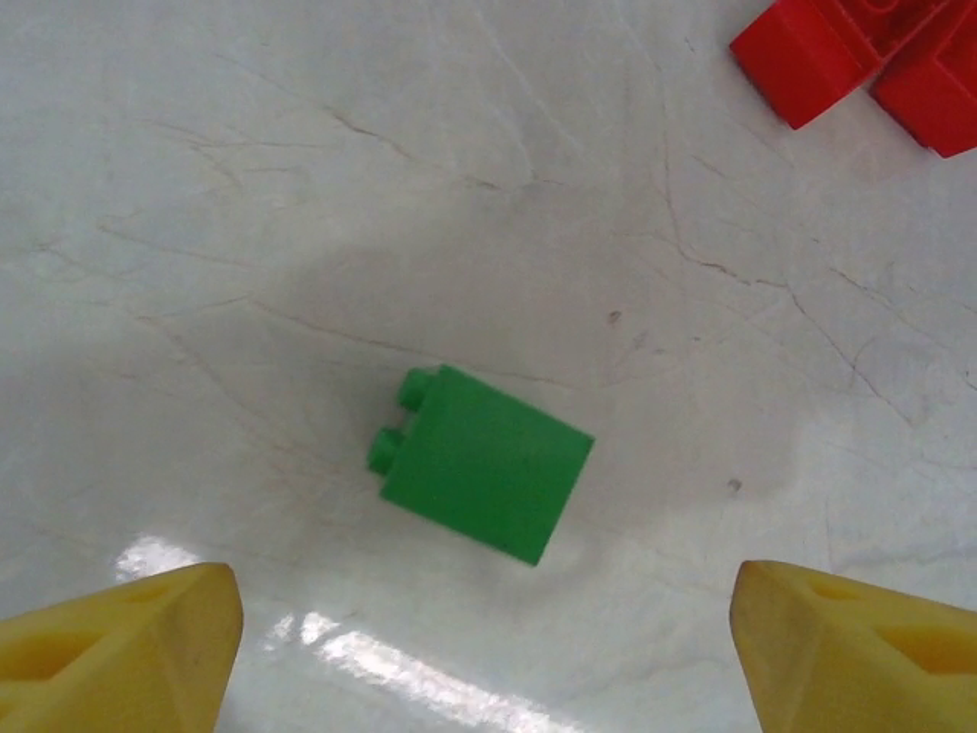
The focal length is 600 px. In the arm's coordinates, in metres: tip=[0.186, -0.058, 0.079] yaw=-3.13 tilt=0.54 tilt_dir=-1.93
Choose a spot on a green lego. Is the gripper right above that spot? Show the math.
Green lego: at (483, 464)
Going straight down, the gripper lands at: (448, 540)
Offset right in the picture ≈ 0.008 m
Offset up in the picture ≈ 0.016 m
Picture right, in the arm's axes = (cos(yaw), sin(yaw)) = (cos(-3.13), sin(-3.13)) = (-1.000, -0.012)
Picture up, in the arm's axes = (-sin(yaw), cos(yaw)) = (0.012, -1.000)
Move = offset right × picture right + offset up × picture up = 0.008 × (-1.000, -0.012) + 0.016 × (0.012, -1.000) = (-0.008, -0.016) m
Target = tip + move = (0.186, -0.058) + (-0.008, -0.016) = (0.178, -0.074) m
Length of the move = √((-0.008)² + (-0.016)²) = 0.018 m
Lined up (within 0.02 m)? 0.018 < 0.02, so yes
